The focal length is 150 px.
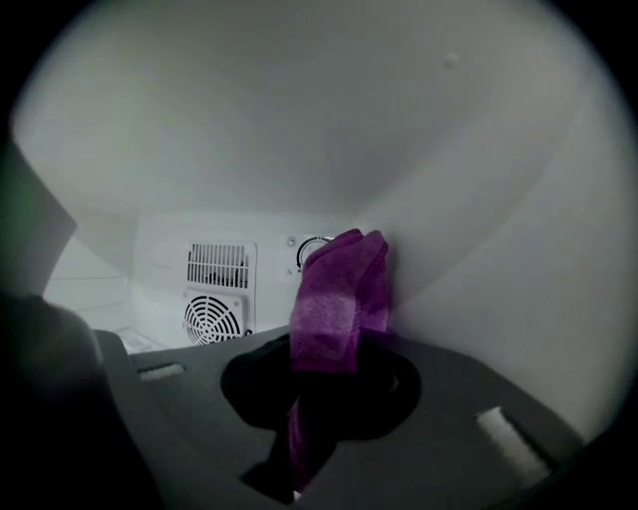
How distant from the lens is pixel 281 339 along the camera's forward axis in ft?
0.257

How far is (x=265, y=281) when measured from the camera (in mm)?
137

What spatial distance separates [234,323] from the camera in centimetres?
12.8

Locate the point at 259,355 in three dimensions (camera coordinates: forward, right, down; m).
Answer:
(0.060, -0.030, 0.048)

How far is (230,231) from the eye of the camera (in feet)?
0.458

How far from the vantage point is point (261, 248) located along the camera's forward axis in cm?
13.9

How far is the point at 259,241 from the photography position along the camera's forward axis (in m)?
0.140

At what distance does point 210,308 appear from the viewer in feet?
0.421

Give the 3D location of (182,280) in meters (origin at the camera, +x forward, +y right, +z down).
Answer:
(0.134, -0.159, 0.032)

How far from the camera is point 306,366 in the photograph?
0.065m

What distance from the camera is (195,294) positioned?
131 mm
